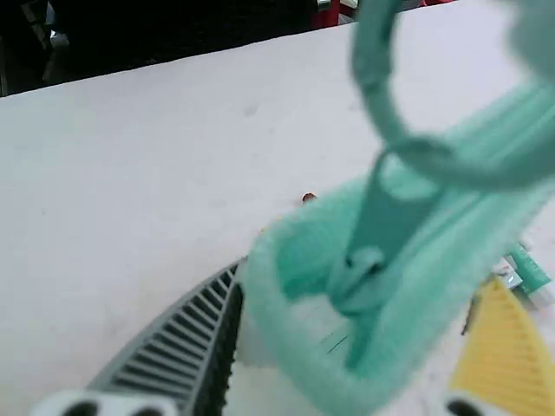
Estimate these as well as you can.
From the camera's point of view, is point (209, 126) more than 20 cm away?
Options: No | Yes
Yes
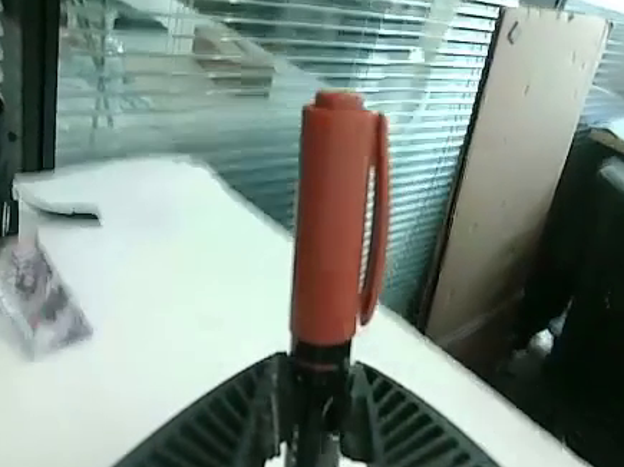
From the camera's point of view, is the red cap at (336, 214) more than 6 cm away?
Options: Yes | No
Yes
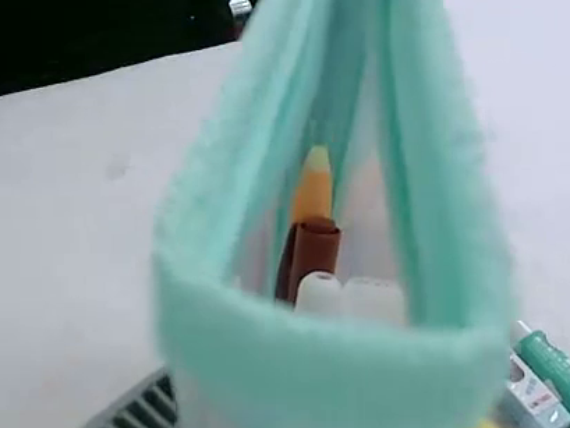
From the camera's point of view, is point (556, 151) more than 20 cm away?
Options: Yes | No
Yes
